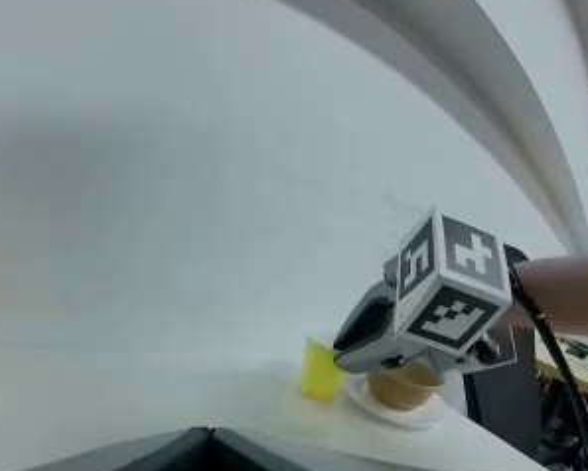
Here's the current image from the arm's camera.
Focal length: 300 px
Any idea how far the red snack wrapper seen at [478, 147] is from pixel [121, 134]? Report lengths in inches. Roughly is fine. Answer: No red snack wrapper in view, so I can't say.
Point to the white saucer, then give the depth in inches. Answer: [373, 404], 14 inches
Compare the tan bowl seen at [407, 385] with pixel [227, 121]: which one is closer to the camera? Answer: The tan bowl seen at [407, 385] is the nearer one.
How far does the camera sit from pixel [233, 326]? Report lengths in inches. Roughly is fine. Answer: Pixel [233, 326] sits about 17 inches away.
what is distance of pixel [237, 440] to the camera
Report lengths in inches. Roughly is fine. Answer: It's about 3 inches away.
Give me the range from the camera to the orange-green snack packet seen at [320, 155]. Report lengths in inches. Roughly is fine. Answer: I can't tell, because I don't see any orange-green snack packet.
